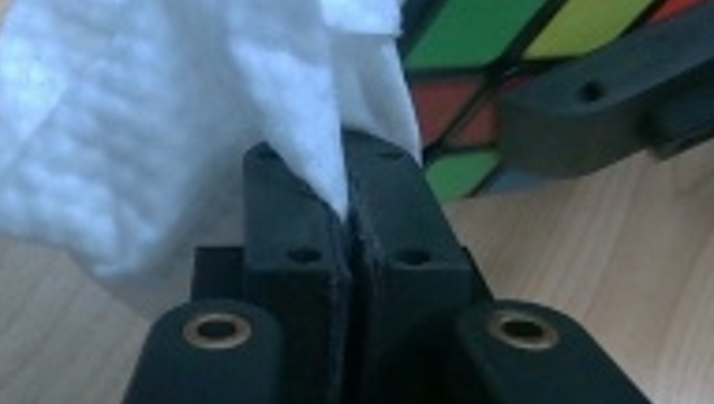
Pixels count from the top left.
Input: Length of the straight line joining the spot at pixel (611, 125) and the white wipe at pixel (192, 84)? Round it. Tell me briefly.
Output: About 6cm, straight-line.
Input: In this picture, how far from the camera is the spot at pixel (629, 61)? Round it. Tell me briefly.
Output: Depth: 11cm.
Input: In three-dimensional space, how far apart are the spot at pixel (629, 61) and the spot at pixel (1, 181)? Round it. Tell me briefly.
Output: I'd say 8cm.
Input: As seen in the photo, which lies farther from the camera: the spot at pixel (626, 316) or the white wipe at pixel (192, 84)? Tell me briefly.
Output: The farther one is the spot at pixel (626, 316).
